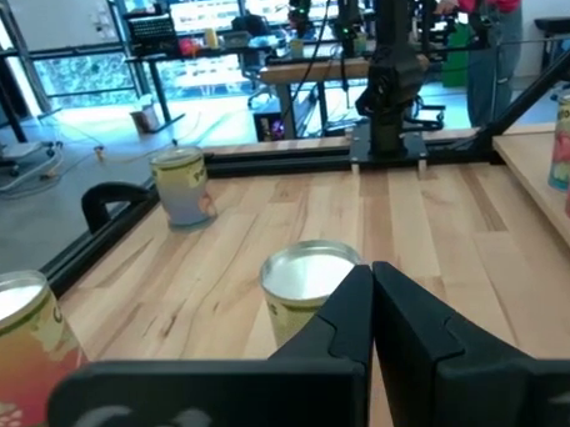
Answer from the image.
(1) Taking image rows numbered from the bottom, is the row of the silver-topped can near (304, 272) minus the row of the blue-labelled can near (175, 162) positive or negative?
a. negative
b. positive
Solution: a. negative
(2) A helper must lay a rope straight from the camera to one object. Which requires the shortest rope, the blue-labelled can near (175, 162) or the silver-topped can near (304, 272)?
a. the silver-topped can
b. the blue-labelled can
Solution: a. the silver-topped can
(3) If the silver-topped can near (304, 272) is struck on the side facing away from the blue-labelled can near (175, 162), which way does it get knocked from the camera's view, right or left?
a. left
b. right
Solution: a. left
(4) Dragging both straight at the camera, does the silver-topped can near (304, 272) reach it before the blue-labelled can near (175, 162)?
a. no
b. yes
Solution: b. yes
